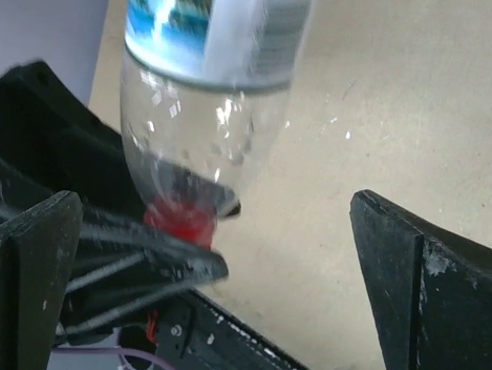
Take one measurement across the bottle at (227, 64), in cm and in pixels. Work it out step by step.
Real size ≈ 5.5 cm
Edge pixels: (123, 55), (293, 71)
Size in pixels = √((293 - 123)² + (71 - 55)²) = 171 px
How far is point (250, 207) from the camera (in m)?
0.507
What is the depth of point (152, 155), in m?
0.160
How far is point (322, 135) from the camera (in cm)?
44.8
